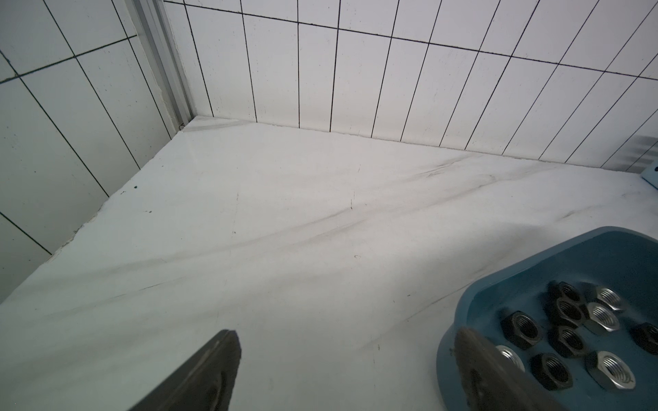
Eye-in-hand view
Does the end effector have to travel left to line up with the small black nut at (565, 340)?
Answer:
No
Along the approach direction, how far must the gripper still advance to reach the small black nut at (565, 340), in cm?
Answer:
6.3 cm
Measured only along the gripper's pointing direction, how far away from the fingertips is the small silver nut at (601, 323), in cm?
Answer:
7.2 cm
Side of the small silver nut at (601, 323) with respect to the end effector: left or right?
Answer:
Right
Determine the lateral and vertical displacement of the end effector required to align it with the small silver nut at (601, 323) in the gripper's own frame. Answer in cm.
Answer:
Right by 22.6 cm and down by 8.6 cm
